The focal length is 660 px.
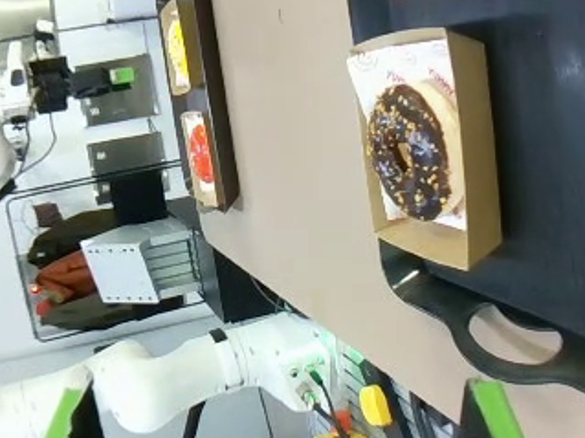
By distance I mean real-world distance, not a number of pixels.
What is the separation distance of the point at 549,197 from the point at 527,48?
0.085 meters

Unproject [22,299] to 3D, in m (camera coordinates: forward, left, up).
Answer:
(4.097, 1.761, -0.532)

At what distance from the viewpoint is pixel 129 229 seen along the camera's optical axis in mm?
2395

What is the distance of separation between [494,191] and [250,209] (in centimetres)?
58.2

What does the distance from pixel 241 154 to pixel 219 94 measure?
0.095 m

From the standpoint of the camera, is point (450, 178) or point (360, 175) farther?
point (360, 175)

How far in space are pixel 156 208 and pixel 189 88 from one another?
5.938ft

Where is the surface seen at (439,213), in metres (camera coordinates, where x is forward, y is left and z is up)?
(0.423, -0.095, 0.003)

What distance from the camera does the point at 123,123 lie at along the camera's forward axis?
426.2cm

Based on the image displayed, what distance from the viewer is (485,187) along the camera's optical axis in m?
0.392

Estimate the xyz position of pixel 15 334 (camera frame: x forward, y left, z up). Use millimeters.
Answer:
(4105, 1827, -770)

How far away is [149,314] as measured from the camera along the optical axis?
4238 millimetres

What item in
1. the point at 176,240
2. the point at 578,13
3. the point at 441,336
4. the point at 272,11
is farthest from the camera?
the point at 176,240

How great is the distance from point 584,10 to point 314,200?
436 mm

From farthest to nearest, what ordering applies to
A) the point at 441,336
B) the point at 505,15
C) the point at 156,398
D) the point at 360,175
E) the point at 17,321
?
the point at 17,321 > the point at 156,398 > the point at 360,175 > the point at 441,336 > the point at 505,15

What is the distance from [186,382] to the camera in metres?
1.077

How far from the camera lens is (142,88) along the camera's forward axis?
167.86 inches

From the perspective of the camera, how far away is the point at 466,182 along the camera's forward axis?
0.386m

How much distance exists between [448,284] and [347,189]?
17.9cm

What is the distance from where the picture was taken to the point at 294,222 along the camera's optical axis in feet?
2.572

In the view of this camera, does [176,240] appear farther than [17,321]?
No

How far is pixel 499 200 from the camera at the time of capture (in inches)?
15.86

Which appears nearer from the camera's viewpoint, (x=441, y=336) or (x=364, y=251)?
(x=441, y=336)
